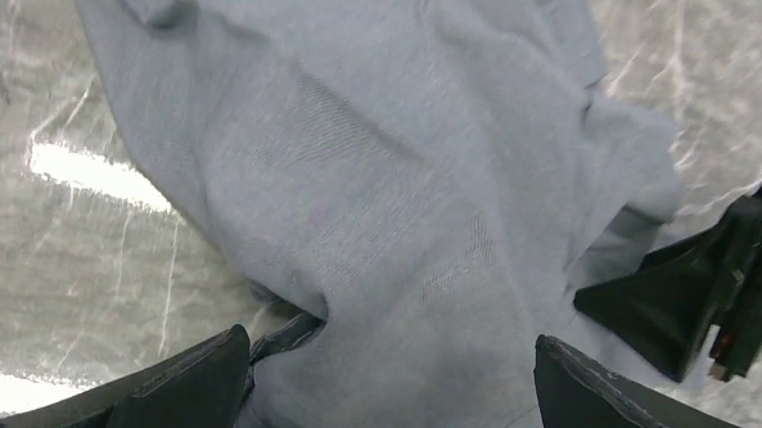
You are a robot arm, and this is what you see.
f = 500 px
forward gripper travel left to the grey cloth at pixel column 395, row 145: 78 mm
